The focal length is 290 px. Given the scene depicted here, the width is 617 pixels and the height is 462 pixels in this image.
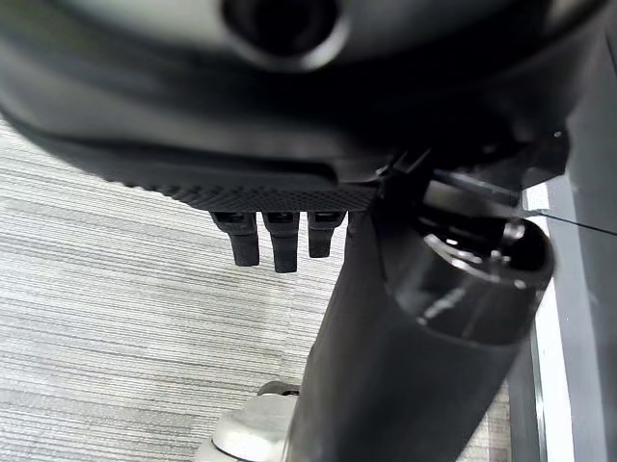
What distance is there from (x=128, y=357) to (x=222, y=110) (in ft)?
2.08

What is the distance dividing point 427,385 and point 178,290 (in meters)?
0.60

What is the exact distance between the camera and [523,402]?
1.833 feet

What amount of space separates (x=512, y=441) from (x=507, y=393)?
0.09 meters

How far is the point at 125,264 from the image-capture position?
0.57 m

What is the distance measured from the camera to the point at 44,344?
512mm

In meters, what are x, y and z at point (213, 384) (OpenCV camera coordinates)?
(-0.205, 0.268, 0.550)

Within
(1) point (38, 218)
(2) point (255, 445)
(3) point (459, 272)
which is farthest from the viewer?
(1) point (38, 218)

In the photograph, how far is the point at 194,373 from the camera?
1.798 feet

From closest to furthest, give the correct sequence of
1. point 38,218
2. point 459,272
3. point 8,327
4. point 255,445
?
point 459,272 < point 255,445 < point 8,327 < point 38,218

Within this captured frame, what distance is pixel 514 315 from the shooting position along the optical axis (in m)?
0.05

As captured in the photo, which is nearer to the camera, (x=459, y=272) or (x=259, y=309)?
(x=459, y=272)

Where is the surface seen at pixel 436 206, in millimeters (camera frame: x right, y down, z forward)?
(23, -7, 60)

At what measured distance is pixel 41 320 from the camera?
0.52 meters

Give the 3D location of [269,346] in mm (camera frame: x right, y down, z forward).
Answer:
(-106, 208, 585)

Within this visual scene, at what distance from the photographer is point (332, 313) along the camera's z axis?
0.08 m

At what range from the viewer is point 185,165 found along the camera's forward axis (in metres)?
0.06

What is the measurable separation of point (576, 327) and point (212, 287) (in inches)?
27.07

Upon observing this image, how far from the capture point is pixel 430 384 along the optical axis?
6.2 cm

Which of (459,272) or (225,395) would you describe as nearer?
(459,272)

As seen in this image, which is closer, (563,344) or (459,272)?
(459,272)

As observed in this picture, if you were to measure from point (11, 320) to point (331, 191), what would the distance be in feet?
2.37

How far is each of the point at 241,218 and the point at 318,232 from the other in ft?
0.12
